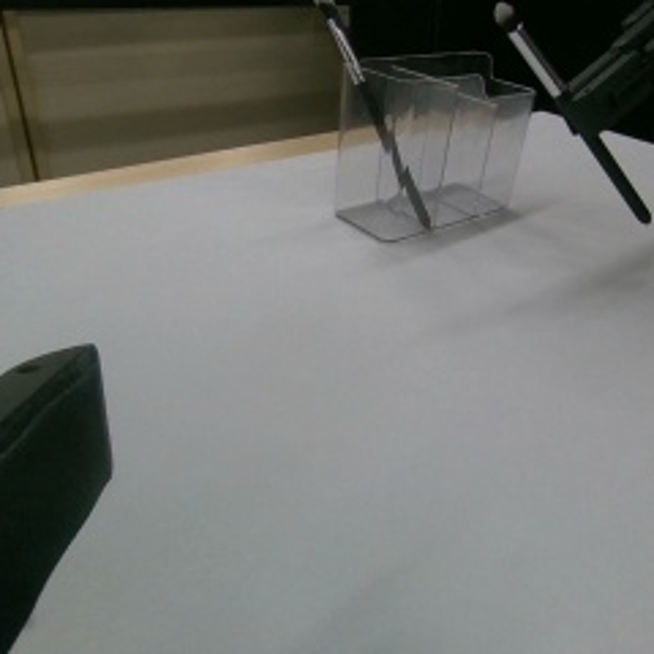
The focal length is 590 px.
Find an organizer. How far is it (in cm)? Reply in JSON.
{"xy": [456, 113], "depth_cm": 35.6}
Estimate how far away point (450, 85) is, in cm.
34.2
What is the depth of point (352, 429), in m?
0.239
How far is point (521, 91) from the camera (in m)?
0.400
